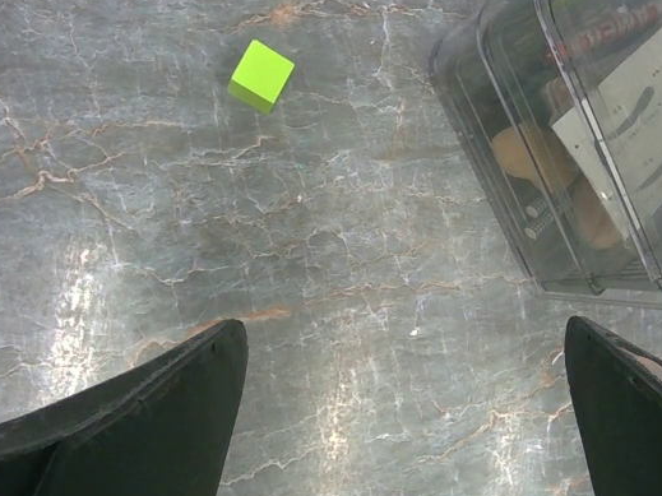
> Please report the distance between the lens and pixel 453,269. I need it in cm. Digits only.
34.5
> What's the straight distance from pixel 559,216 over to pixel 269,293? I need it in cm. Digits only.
17.2
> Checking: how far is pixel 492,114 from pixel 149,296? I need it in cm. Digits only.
21.3
